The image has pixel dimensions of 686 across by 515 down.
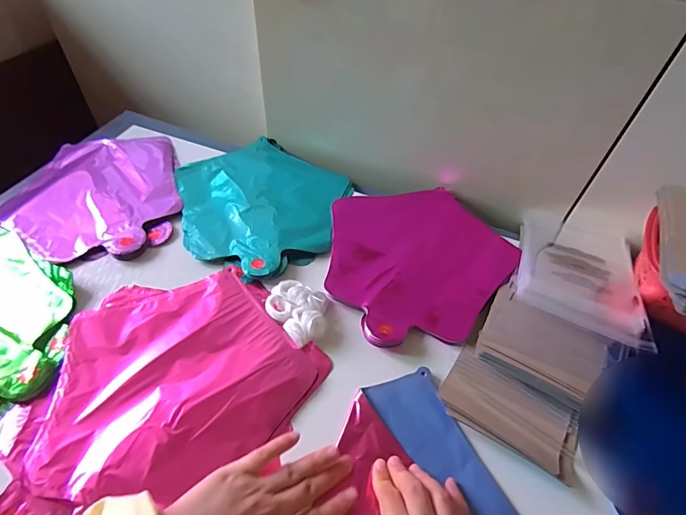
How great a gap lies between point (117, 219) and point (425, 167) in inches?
19.38

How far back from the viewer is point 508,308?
44.3cm

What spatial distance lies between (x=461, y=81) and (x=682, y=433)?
1.861 ft

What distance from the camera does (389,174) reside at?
73.6cm

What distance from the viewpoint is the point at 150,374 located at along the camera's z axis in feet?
1.272

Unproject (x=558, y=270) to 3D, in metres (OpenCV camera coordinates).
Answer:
(0.252, 0.016, 0.481)

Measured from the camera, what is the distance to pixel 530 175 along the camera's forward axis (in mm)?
659

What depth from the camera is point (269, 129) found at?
2.111 ft

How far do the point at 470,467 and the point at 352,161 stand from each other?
51.7cm

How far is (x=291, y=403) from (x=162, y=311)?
0.173 metres

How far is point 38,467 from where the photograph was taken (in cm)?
32.8

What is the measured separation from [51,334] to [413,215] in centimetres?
43.1

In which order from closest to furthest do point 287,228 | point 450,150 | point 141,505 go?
point 141,505
point 287,228
point 450,150

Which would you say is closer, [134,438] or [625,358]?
[134,438]

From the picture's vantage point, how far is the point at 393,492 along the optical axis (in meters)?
0.320

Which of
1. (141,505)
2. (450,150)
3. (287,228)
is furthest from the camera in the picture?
(450,150)

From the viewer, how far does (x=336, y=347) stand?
1.391 ft

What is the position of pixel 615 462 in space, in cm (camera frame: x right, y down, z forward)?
(24.5, 18.5, 36.9)

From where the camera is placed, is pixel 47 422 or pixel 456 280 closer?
pixel 47 422

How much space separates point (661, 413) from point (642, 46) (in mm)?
468

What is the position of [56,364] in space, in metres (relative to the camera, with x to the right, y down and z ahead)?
(-0.273, 0.101, 0.390)

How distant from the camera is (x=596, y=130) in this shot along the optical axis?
59.8 cm

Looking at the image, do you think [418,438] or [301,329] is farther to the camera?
[301,329]
